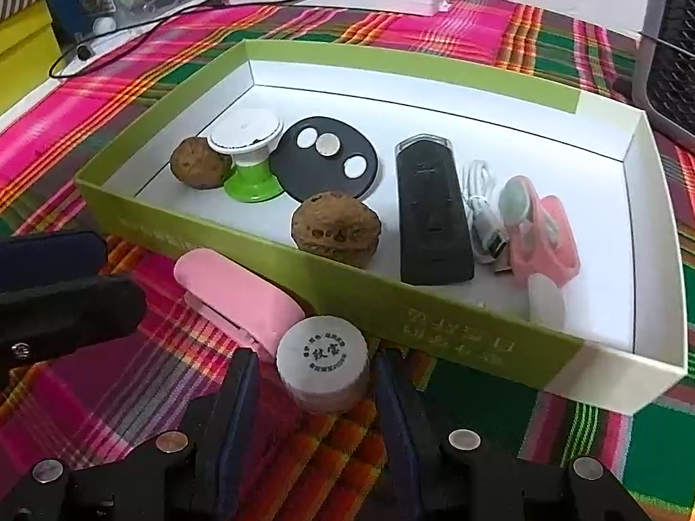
[request] 0.05 m of clearance, enough for the round white jar @ (324, 363)?
[reply] Yes
[request] From the camera, how far is the box @ (207, 235)?
[reply] About 0.139 m
[request] distance from camera to the round white jar @ (324, 363)?
[reply] About 0.117 m
